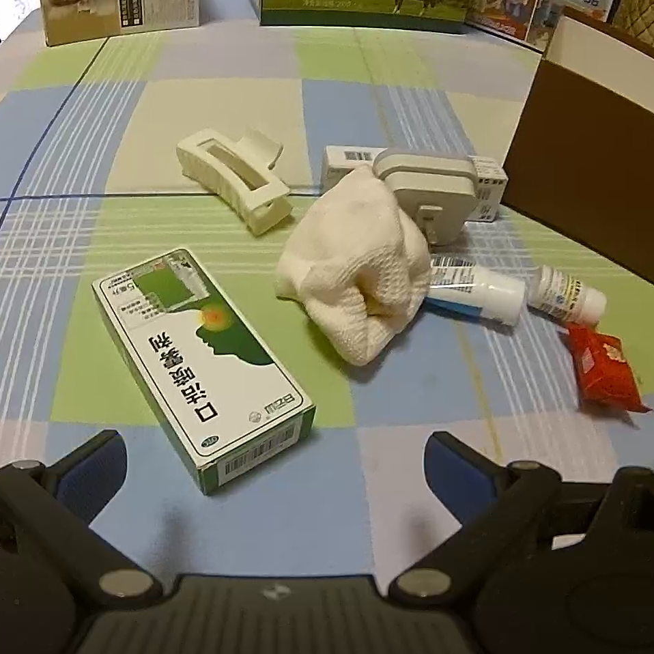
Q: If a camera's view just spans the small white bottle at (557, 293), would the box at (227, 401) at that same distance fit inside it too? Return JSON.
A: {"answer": "no"}
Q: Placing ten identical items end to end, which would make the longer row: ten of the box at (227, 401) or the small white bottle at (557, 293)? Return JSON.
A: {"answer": "the box"}
